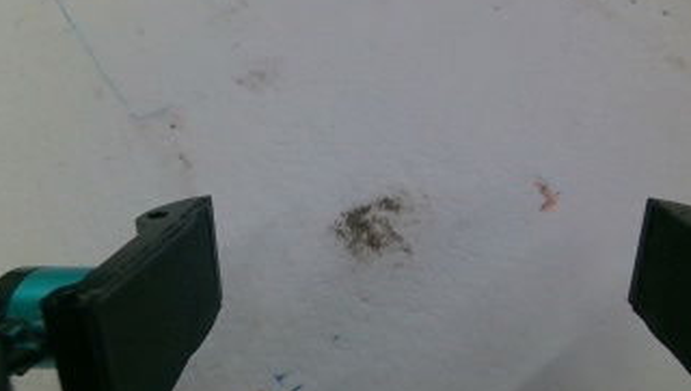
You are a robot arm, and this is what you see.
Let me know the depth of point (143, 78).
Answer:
0.174 m
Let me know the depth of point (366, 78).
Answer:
0.173 m
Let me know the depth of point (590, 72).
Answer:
0.174 m
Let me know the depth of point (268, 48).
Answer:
0.183 m
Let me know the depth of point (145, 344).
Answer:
0.071 m
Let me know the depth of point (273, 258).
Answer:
0.135 m
